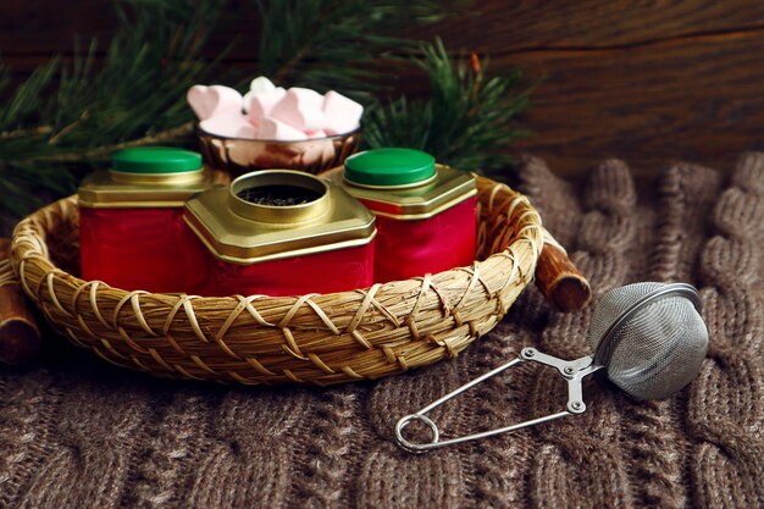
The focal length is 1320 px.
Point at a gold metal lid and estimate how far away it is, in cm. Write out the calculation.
Location: (278, 221)
Endpoints: (186, 221), (374, 219)
Size in the image = √((374 − 186)² + (221 − 219)²) = 188 px
Physical size ≈ 8.2 cm
Distance = focal length × physical size / size in the image = 1320 × 8.2 / 188 = 57.6 cm
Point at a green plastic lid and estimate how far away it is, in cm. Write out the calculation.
Location: (389, 167)
Endpoints: (345, 169), (433, 165)
Size in the image = √((433 − 345)² + (169 − 165)²) = 88 px
Physical size ≈ 4.2 cm
Distance = focal length × physical size / size in the image = 1320 × 4.2 / 88 = 63.0 cm
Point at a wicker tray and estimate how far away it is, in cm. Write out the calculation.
Location: (282, 320)
Endpoints: (44, 313), (513, 302)
Size in the image = √((513 − 44)² + (313 − 302)²) = 469 px
Physical size ≈ 20.5 cm
Distance = focal length × physical size / size in the image = 1320 × 20.5 / 469 = 57.7 cm
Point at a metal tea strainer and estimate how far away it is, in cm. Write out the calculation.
Location: (620, 347)
Endpoints: (398, 442), (701, 317)
Size in the image = √((701 − 398)² + (442 − 317)²) = 328 px
Physical size ≈ 14.7 cm
Distance = focal length × physical size / size in the image = 1320 × 14.7 / 328 = 59.2 cm
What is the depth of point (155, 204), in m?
0.612
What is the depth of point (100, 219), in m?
0.614
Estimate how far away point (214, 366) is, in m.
0.578
